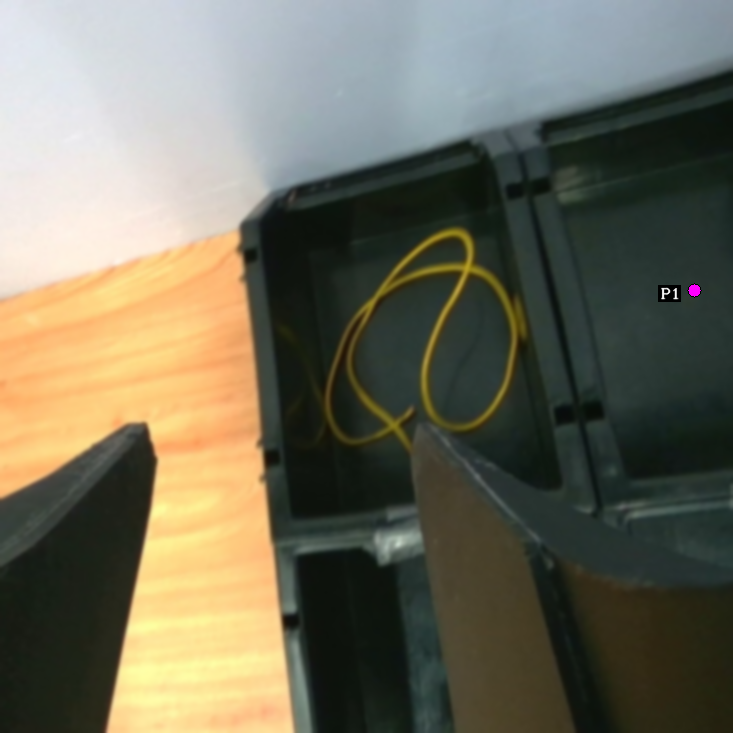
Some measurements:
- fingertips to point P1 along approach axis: 13.5 cm
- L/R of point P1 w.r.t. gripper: right
